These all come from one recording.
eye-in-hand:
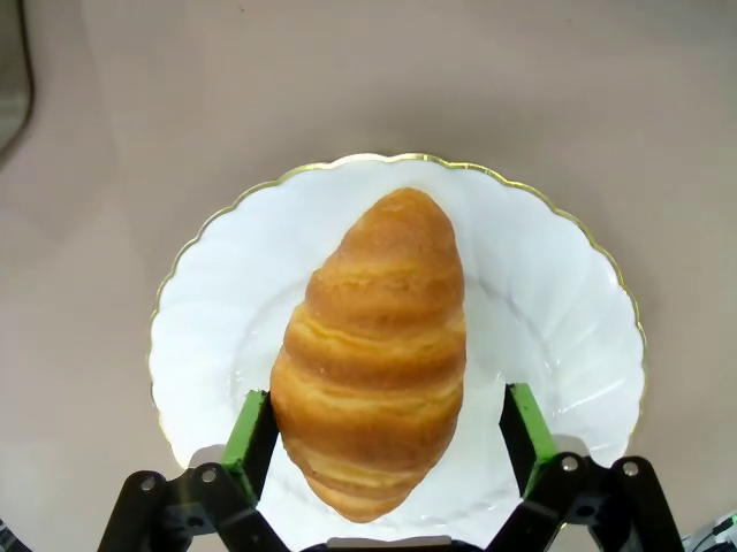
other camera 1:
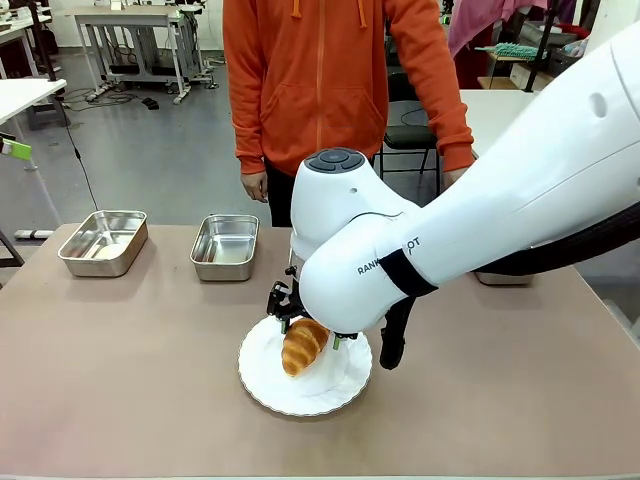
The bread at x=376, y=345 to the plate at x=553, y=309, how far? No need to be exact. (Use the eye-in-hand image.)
3 in
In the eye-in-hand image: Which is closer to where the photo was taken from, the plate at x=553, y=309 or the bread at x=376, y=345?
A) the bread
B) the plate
A)
